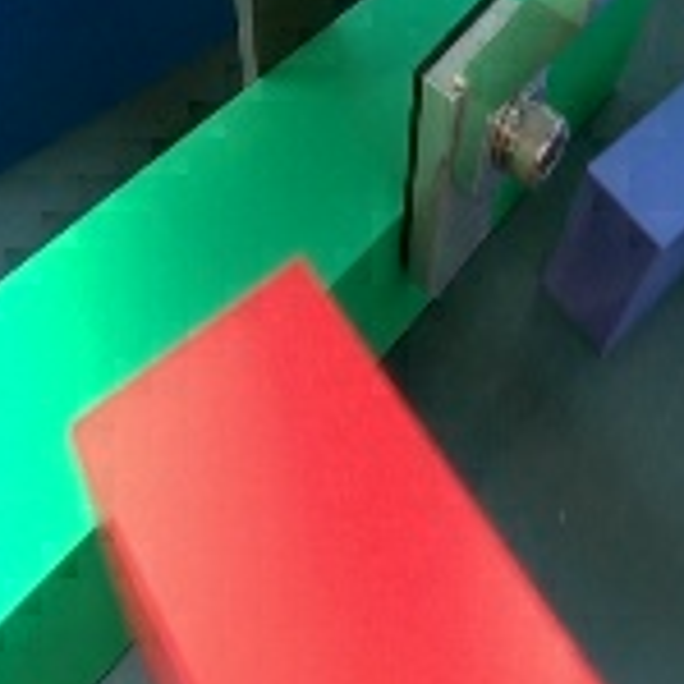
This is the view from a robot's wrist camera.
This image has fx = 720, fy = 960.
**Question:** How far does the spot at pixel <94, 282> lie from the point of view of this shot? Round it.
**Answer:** Around 13 centimeters.

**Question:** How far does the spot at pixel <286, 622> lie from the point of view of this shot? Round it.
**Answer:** Around 6 centimeters.

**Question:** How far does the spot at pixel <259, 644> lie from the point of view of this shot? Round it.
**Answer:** Around 6 centimeters.

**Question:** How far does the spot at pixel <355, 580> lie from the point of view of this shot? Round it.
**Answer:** Around 7 centimeters.

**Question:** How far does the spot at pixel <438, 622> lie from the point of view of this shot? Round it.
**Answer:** Around 7 centimeters.

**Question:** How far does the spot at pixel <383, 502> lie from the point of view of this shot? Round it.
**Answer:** Around 7 centimeters.

